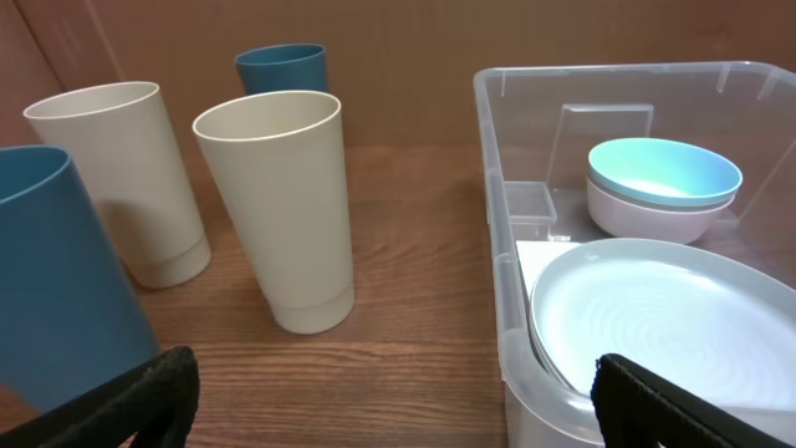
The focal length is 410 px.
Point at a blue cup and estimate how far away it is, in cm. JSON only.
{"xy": [280, 67], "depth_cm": 36.7}
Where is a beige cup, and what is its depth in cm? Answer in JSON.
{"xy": [302, 213], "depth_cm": 24.7}
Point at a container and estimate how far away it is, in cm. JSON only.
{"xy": [717, 106], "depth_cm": 40.1}
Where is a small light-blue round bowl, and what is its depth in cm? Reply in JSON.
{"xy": [662, 172], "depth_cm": 39.9}
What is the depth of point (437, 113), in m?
0.584
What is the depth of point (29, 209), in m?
0.186
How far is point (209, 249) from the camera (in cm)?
40.3
